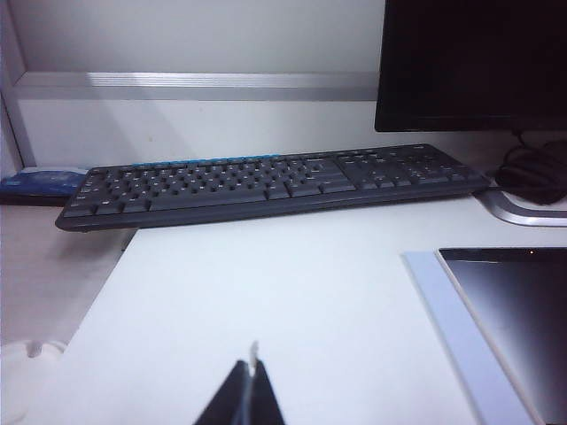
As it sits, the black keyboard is 1 inch tall.
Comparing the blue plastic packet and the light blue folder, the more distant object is the blue plastic packet.
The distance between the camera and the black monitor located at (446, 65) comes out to 15 inches.
